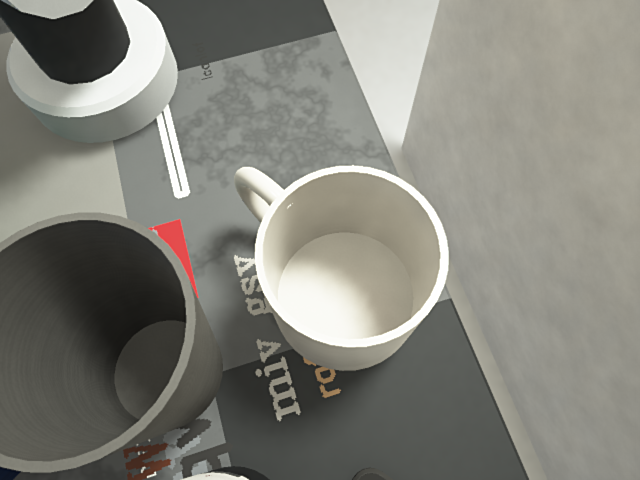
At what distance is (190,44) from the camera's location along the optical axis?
346 mm

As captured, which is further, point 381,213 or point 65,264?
point 381,213

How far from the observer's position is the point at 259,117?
1.058 ft

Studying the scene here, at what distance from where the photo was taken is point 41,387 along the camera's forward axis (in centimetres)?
20.0

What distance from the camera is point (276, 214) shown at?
0.718ft

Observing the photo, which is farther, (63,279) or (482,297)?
(482,297)

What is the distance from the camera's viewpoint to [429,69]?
0.915 metres

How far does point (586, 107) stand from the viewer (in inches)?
21.39

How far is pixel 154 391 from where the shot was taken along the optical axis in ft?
0.840

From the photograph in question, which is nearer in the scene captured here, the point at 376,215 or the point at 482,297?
the point at 376,215

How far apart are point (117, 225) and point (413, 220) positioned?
0.129 m

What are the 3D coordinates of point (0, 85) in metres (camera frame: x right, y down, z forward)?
(-0.217, -0.105, 0.335)

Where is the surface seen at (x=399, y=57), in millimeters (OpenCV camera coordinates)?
(211, -485, 1314)

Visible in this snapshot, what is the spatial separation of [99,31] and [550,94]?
519mm

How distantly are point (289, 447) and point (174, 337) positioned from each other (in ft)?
0.274

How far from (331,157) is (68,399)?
0.635 feet

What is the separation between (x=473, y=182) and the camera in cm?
87.4

